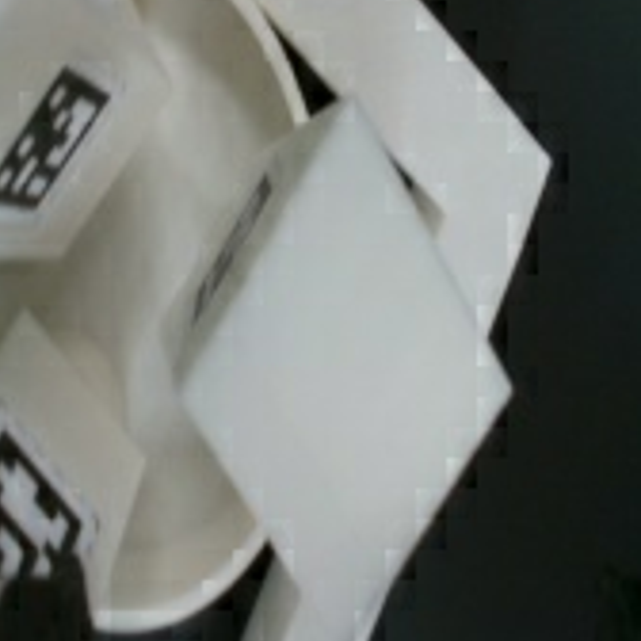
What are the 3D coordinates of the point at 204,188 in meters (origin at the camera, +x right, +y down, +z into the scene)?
(-0.032, -0.020, 0.164)

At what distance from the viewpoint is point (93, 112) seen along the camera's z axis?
0.12 meters

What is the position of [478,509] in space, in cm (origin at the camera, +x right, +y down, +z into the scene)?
(5.1, 3.4, 19.9)

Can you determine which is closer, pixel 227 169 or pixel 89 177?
pixel 89 177

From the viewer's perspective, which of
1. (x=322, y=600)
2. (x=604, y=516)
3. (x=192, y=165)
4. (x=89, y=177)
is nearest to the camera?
(x=322, y=600)

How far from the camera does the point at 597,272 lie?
19.2 cm

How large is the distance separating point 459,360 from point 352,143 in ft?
0.08

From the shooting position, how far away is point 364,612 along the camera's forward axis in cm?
9.4

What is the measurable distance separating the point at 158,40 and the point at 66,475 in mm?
66

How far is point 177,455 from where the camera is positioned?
17.5cm

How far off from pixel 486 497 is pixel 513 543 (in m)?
0.01

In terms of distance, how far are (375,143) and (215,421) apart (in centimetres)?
3.2

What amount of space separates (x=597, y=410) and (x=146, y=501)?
0.468 ft

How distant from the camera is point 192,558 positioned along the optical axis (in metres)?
0.17

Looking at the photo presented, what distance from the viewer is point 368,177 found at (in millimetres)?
84

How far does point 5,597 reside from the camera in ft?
0.24

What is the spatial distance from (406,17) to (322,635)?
9.3 centimetres

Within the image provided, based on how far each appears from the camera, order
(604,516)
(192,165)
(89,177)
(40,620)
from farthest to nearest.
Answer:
(604,516), (192,165), (89,177), (40,620)

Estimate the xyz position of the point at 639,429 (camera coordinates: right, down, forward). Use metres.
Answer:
(0.104, 0.020, 0.202)

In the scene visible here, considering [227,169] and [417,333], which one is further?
[227,169]

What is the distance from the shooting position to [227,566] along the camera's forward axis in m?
0.16

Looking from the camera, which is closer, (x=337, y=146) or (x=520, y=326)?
(x=337, y=146)

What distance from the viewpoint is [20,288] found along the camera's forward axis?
0.536 ft
